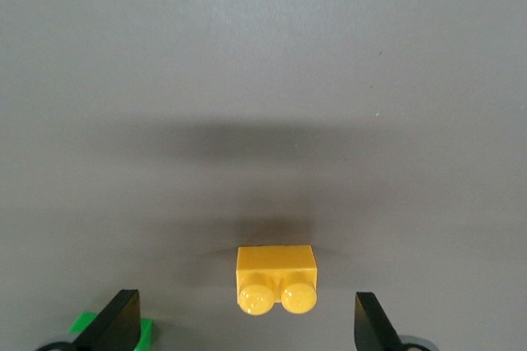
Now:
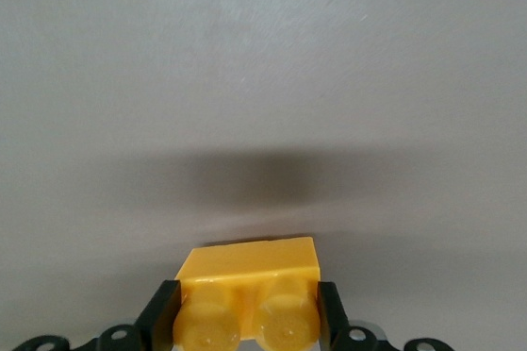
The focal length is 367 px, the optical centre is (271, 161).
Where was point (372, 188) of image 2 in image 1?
[371, 218]
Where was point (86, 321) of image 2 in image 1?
[171, 290]
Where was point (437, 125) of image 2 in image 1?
[416, 183]
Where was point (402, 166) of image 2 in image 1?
[391, 206]
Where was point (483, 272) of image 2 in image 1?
[434, 275]
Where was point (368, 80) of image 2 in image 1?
[376, 152]
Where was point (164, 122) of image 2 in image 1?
[242, 167]
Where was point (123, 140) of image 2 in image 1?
[213, 176]
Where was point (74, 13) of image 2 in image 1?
[191, 94]
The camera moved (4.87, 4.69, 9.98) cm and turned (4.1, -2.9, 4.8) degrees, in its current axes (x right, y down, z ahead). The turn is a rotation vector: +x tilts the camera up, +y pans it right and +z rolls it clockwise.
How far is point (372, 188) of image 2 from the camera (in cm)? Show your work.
Match in image 1: (371, 218)
Lens distortion: small
Corrected for the turn = (371, 218) rotated by (-4.1, 2.9, -4.8) degrees = (398, 237)
Parallax in y = 237 − 188 = 49 px
Pixels from centre = 237 − 161 = 76 px
Depth = (focal length × move down − pixels from centre × move ahead) ÷ parallax = (367 × 4.69 − 76 × 9.98) ÷ 49 = (1721.23 − 758.48) ÷ 49 = 962.75 ÷ 49 = 19.6 cm
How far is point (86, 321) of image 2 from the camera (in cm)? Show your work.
Match in image 1: (171, 290)
Lens distortion: small
Corrected for the turn = (171, 290) rotated by (-4.1, 2.9, -4.8) degrees = (200, 326)
Parallax in x = 200 − 86 = 114 px
Pixels from centre = 200 − 271 = -71 px
Depth = (focal length × move right − pixels from centre × move ahead) ÷ parallax = (367 × 4.87 − (-71) × 9.98) ÷ 114 = (1787.29 − (-708.58)) ÷ 114 = 2495.87 ÷ 114 = 21.9 cm
